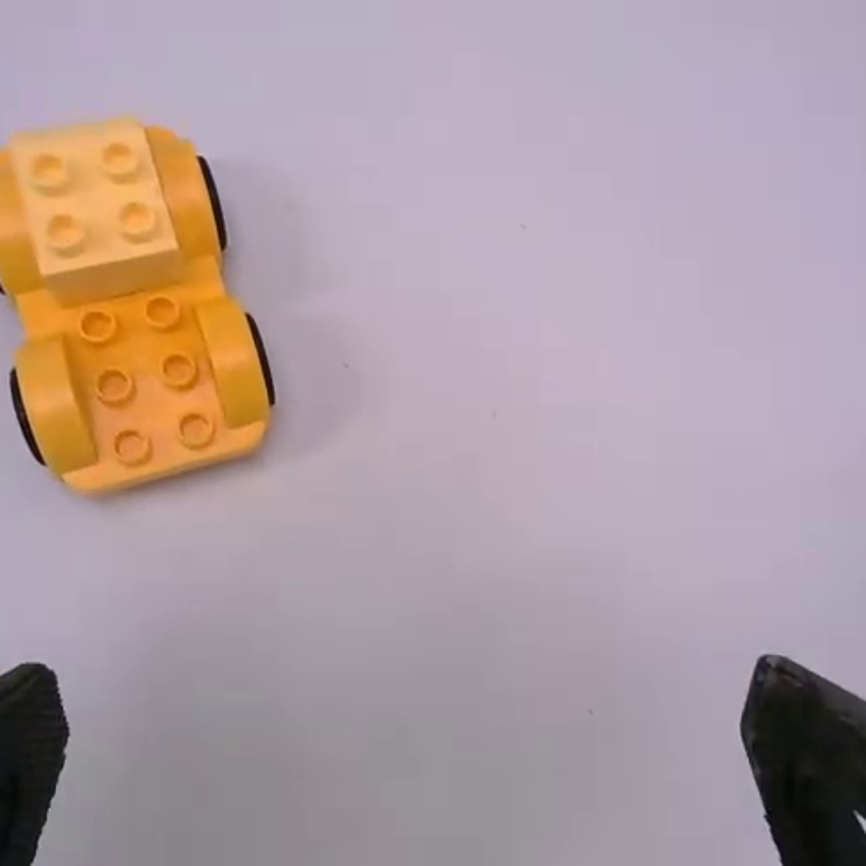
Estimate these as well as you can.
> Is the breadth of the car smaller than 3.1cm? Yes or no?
No
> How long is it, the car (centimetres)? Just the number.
8.7
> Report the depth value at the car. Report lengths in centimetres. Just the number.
17.7
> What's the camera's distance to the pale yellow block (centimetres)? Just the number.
16.5
